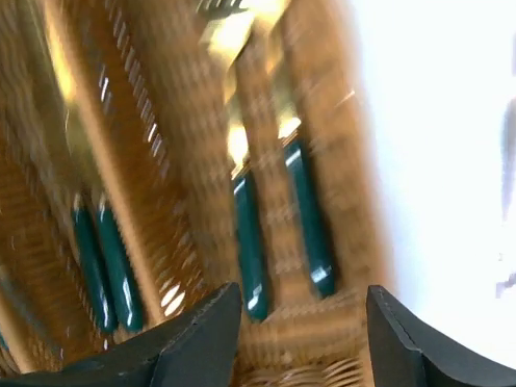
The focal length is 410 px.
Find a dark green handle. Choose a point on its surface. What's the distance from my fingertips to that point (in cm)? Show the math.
Where the fingertips would meet: at (302, 294), depth ≈ 14.9 cm
Dark green handle: at (319, 254), depth ≈ 21.2 cm
Ahead = object depth - fingertip depth = 21.2 - 14.9 = 6.3 cm
Right of the fingertips ≈ 0.7 cm
Down from the fingertips ≈ -1.2 cm
Straight-line distance = sqrt(ahead^2 + right^2 + down^2) = sqrt(6.3^2 + 0.7^2 + (-1.2)^2) = 6.5 cm
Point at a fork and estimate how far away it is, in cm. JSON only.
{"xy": [229, 18], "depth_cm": 19.0}
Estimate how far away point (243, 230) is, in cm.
21.9
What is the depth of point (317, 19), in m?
0.190
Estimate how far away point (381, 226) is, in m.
0.224
